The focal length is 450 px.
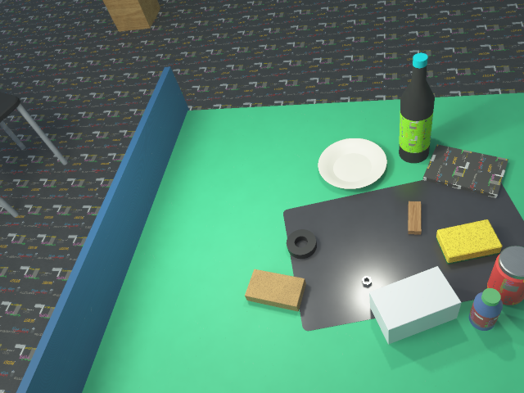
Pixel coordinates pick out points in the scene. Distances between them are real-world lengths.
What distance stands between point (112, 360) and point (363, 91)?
1865 mm

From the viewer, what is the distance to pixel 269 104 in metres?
2.484

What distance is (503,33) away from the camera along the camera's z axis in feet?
7.990

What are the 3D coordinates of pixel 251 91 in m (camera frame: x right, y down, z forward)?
(-0.058, -0.600, 2.587)

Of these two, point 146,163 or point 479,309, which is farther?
point 146,163

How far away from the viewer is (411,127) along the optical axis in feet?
3.572

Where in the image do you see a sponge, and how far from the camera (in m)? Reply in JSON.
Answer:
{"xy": [468, 241], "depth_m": 0.980}

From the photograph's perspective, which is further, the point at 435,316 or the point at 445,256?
the point at 445,256

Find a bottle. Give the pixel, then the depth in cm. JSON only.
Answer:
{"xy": [485, 309], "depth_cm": 83.6}

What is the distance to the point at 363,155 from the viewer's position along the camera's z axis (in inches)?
48.40

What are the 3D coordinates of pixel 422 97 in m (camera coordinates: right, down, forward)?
(0.362, -0.225, 1.026)

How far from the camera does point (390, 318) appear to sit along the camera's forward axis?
0.871 metres

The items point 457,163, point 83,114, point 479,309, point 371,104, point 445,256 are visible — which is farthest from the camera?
point 83,114

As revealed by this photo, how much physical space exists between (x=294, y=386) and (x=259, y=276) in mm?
250

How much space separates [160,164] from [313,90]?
1.368 m

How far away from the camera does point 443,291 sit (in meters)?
0.881

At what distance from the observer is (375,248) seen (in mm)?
1055

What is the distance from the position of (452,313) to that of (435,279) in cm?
7.1

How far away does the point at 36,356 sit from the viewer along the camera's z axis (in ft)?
2.880
